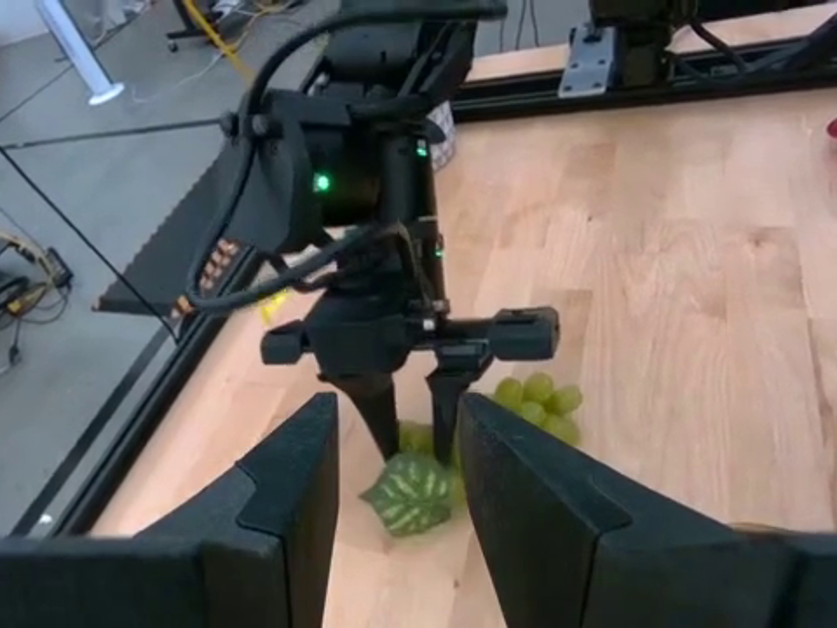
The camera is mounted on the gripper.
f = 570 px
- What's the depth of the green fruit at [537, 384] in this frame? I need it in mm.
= 381
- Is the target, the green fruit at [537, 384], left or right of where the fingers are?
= right
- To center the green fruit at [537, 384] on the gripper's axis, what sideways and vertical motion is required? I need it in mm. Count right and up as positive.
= 119, -116
